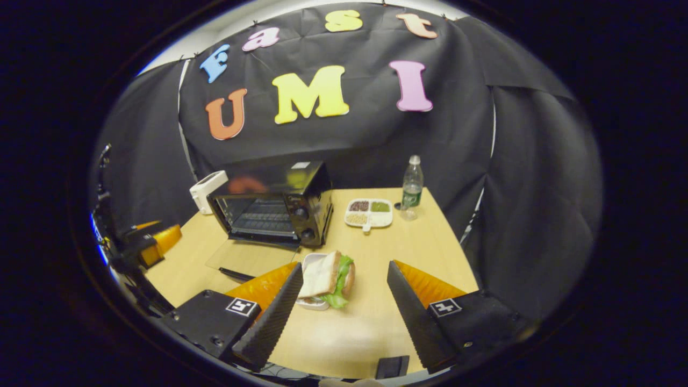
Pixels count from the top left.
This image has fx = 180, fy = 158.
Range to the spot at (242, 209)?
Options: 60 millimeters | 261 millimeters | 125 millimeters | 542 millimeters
542 millimeters
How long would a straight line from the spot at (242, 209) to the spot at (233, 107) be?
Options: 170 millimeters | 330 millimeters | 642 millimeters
642 millimeters
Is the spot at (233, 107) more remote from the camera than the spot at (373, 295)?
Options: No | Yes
Yes
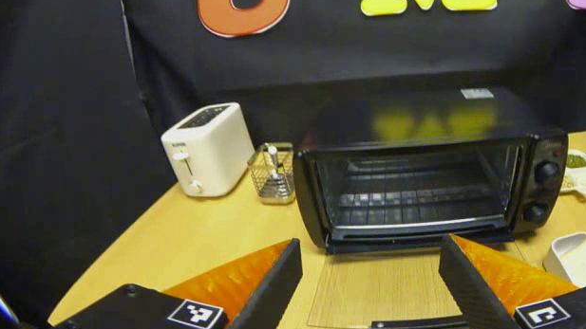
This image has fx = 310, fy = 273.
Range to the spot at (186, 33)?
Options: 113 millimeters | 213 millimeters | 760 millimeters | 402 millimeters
760 millimeters
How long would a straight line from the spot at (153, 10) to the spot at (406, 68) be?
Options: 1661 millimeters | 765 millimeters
765 millimeters
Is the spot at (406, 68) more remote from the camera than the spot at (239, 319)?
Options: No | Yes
Yes
